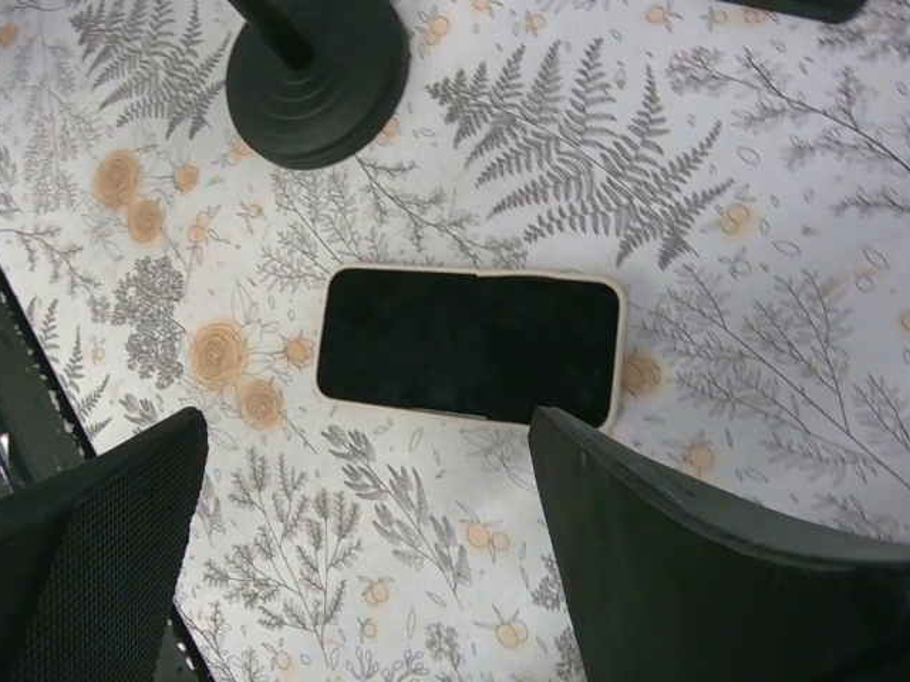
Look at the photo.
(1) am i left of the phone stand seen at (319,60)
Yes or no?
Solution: No.
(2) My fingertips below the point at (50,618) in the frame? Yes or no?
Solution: No.
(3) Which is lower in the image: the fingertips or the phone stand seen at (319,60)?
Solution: The fingertips.
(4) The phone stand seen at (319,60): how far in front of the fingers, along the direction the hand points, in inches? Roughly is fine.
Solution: 10
